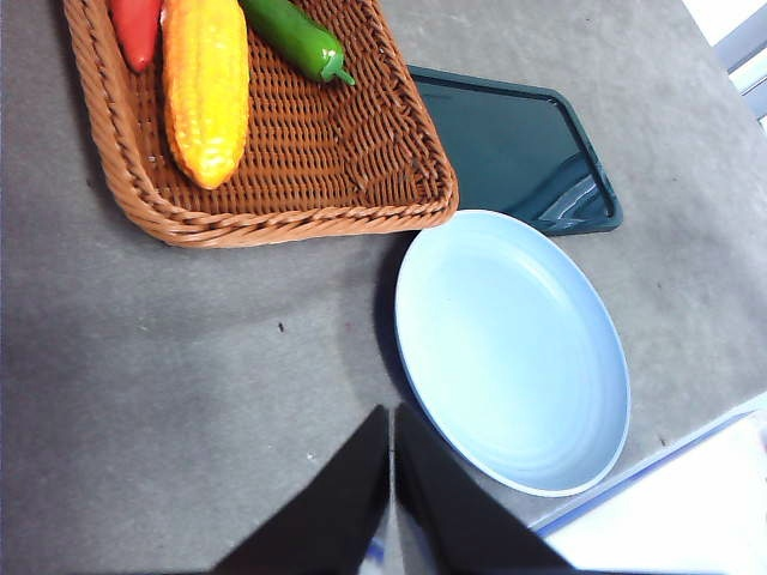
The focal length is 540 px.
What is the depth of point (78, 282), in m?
0.27
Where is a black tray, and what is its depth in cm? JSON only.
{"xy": [517, 150], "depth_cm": 50.6}
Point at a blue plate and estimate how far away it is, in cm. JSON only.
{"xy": [517, 347], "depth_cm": 40.0}
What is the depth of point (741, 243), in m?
0.68
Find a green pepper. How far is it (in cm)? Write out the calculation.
Location: (296, 37)
Opposite edges: (284, 57), (314, 22)
Apparent size = √((314 − 284)² + (57 − 22)²) = 46 px
True size ≈ 3.1 cm
Depth = focal length × true size / apparent size = 540 × 3.1 / 46 = 36.4 cm
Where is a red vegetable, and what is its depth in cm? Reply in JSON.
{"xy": [137, 26], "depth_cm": 30.5}
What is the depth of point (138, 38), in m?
0.30
